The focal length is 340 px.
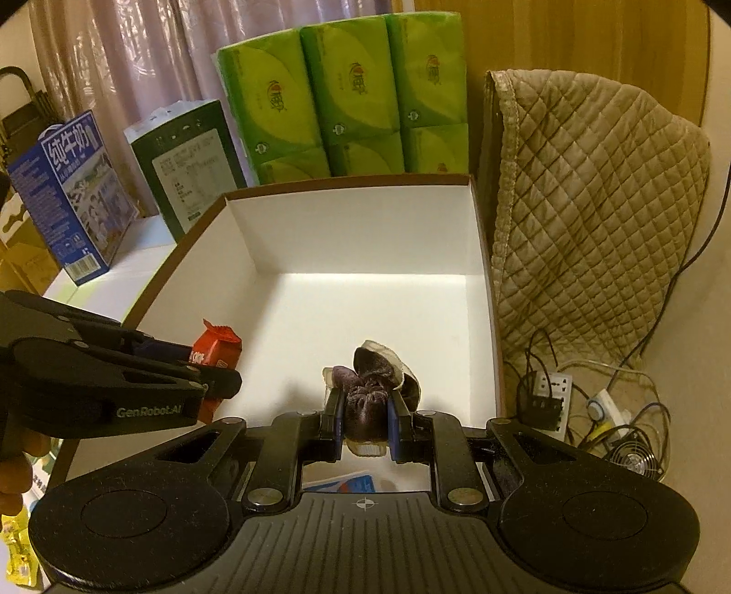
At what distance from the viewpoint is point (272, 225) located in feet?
1.107

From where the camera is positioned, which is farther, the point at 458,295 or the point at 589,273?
the point at 589,273

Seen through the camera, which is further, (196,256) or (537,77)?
(537,77)

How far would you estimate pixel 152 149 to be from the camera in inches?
12.51

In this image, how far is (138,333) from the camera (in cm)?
17.9

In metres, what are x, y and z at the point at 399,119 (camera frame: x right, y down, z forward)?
(0.036, -0.207, 0.314)

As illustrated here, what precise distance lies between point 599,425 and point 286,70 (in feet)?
2.262

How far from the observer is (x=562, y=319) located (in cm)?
56.1

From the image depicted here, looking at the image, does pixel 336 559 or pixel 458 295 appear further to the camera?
pixel 458 295

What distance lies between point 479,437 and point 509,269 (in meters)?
0.455

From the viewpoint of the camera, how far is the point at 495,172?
409mm

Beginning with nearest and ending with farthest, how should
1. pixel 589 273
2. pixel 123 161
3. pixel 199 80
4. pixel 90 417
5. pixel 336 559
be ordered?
pixel 336 559 → pixel 90 417 → pixel 589 273 → pixel 199 80 → pixel 123 161

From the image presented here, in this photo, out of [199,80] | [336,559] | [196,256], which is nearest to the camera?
[336,559]

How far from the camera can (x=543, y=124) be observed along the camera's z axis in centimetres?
34.9

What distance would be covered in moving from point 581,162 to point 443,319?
308 millimetres

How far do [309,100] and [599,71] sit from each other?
0.409 metres

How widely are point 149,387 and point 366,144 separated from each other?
315mm

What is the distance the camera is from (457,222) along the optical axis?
303 mm

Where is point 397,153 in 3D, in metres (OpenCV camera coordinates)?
(0.036, -0.179, 0.343)

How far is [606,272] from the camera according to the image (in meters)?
0.474

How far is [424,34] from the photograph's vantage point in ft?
0.820

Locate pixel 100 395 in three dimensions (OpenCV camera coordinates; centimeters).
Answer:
(-8.7, 2.6, 8.6)

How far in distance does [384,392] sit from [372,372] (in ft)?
0.054
